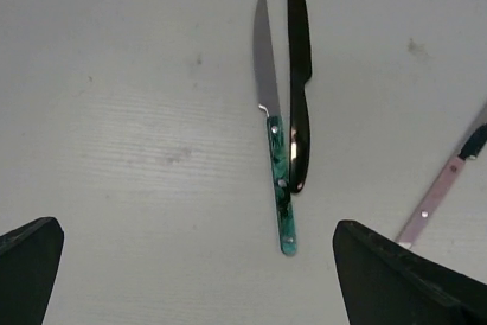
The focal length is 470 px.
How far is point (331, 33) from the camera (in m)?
0.40
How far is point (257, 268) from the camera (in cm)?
36.7
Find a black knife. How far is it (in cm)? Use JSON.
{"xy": [296, 80], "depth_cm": 39.1}
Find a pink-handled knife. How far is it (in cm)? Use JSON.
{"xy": [461, 164], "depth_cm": 38.1}
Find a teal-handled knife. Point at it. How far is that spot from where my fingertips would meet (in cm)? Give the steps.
Where the fingertips would meet: pixel (197, 228), depth ≈ 14.9 cm
Teal-handled knife: pixel (277, 169), depth ≈ 37.5 cm
Forward = object depth − fingertip depth = 37.5 − 14.9 = 22.6 cm
Right of the fingertips ≈ 5.7 cm
Down from the fingertips ≈ -2.2 cm
Total distance = √(forward² + right² + down²) = √(22.6² + 5.7² + (-2.2)²) = 23.4 cm
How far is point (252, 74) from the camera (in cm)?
39.5
